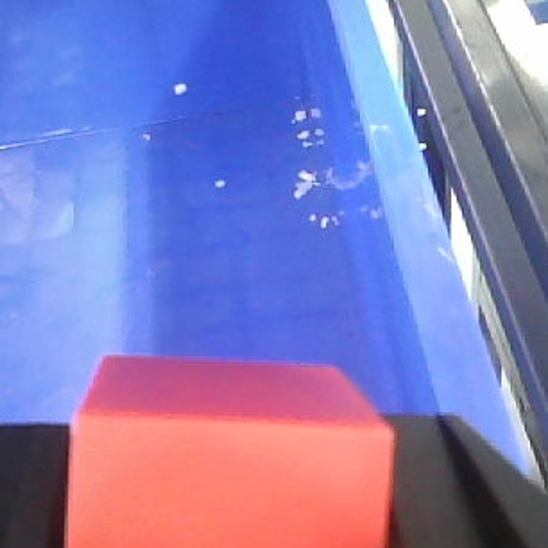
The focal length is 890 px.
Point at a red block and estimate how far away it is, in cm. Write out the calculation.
Position in the image: (228, 484)
Endpoints: (68, 525), (385, 541)
Size in pixels = √((385 - 68)² + (541 - 525)²) = 317 px
Actual size ≈ 3.2 cm
Depth = focal length × actual size / size in pixels = 890 × 3.2 / 317 = 9.0 cm
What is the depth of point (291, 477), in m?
0.090
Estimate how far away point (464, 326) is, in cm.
26.1
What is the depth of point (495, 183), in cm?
56.4
